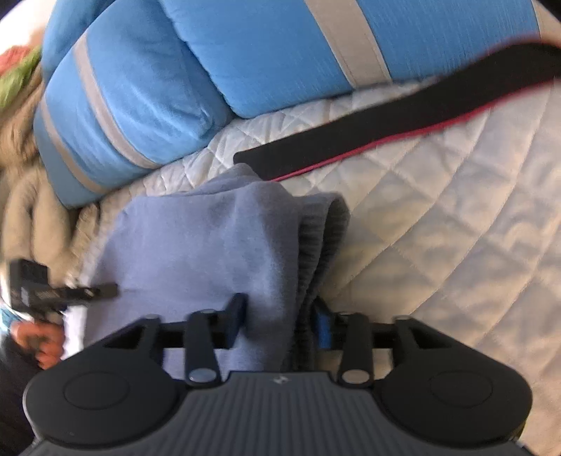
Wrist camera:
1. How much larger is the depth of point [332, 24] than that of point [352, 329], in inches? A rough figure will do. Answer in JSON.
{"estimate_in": 4}
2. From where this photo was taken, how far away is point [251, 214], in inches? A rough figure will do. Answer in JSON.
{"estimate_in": 5}
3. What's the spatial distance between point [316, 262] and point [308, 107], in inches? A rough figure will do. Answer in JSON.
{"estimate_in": 8}
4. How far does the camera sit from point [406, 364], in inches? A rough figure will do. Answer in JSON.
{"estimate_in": 2}
